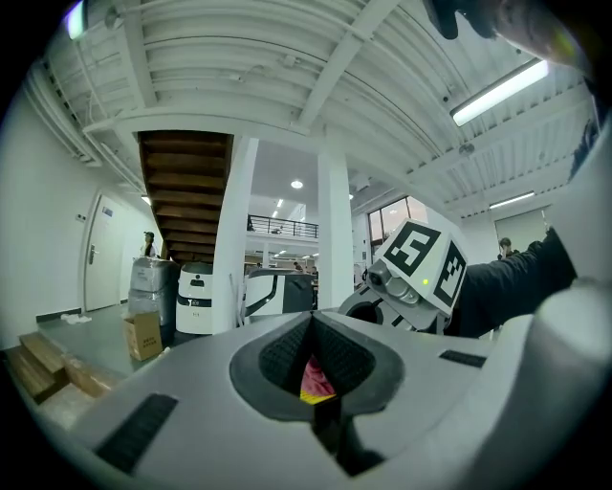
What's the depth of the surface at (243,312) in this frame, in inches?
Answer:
52.4 in
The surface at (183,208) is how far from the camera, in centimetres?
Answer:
185.8 cm
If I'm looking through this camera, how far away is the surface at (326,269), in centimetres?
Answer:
119.2 cm
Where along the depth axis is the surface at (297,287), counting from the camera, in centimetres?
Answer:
142.9 cm
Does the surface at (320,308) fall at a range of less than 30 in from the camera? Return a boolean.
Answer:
False
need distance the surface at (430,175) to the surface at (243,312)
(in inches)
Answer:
127.0 in
